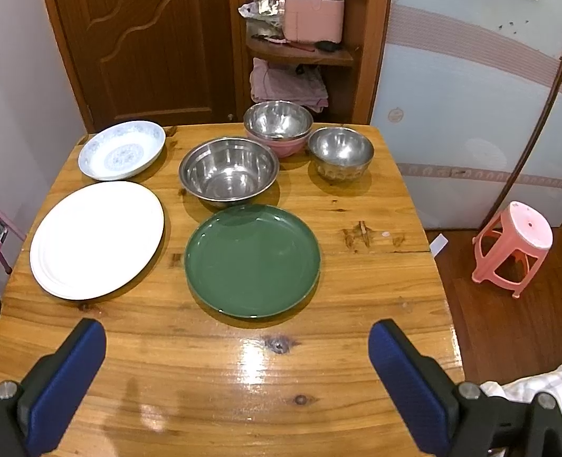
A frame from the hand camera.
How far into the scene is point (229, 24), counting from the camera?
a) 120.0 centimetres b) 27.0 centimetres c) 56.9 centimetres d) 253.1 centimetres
a
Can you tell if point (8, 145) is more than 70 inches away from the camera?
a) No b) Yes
a
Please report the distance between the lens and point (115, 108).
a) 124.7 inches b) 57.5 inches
b
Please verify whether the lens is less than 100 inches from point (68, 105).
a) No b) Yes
b
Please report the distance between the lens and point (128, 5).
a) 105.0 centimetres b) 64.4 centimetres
a
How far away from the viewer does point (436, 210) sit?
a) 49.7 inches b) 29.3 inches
a
